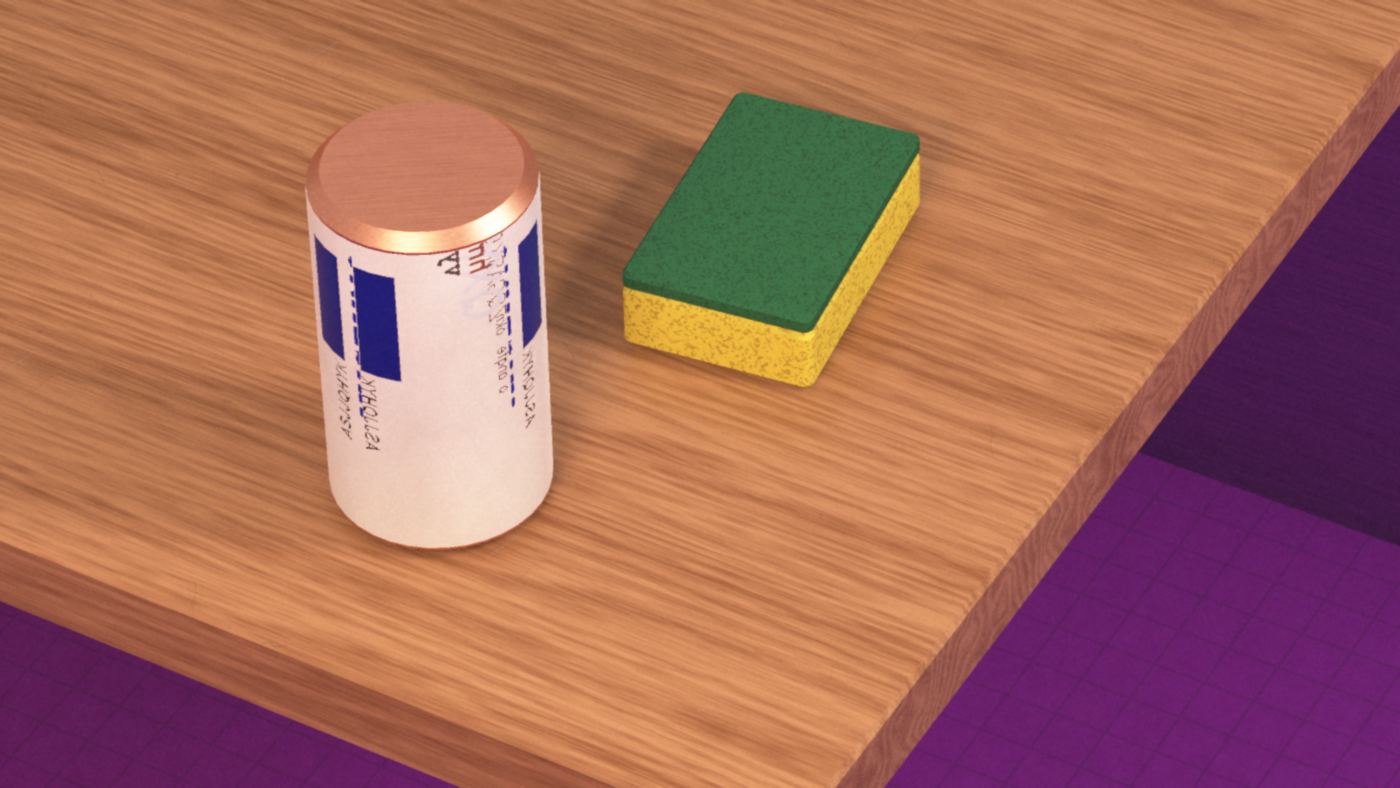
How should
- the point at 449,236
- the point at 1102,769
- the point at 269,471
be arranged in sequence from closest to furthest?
the point at 449,236
the point at 269,471
the point at 1102,769

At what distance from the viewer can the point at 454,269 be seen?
1.632 metres

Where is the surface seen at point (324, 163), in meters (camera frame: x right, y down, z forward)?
(-0.106, -0.065, 1.649)

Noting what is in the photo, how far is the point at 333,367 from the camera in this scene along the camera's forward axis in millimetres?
1674

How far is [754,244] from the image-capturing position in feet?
5.786

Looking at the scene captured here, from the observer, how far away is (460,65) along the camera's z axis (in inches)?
73.87

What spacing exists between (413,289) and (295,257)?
0.178 m

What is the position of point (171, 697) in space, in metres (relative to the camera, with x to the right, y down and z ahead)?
(-0.228, 0.131, 2.524)

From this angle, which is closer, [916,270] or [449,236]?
[449,236]

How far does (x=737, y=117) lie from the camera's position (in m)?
1.809

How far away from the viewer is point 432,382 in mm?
1658

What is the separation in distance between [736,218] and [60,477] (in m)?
0.219

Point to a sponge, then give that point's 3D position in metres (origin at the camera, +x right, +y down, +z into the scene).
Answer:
[772, 239], at (0.022, -0.047, 1.765)

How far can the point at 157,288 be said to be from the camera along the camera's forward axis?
1797mm

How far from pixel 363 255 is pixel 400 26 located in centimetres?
27.2

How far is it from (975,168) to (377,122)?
0.810 ft

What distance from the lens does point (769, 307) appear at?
1.742m

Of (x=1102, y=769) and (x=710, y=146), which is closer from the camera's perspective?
(x=710, y=146)
